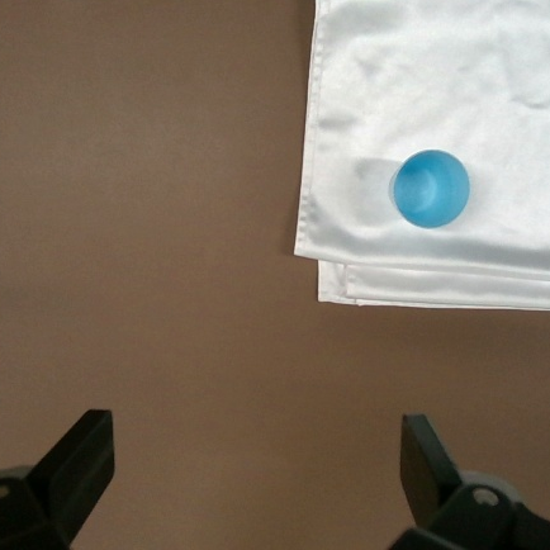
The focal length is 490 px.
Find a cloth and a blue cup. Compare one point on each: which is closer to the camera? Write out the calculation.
Cloth: pixel (548, 81), depth ~ 53.8 cm
Blue cup: pixel (430, 185), depth ~ 48.1 cm
Comparison: 48.1 < 53.8
Answer: blue cup
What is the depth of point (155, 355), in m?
0.591
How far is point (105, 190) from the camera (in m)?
0.570
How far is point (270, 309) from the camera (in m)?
0.580
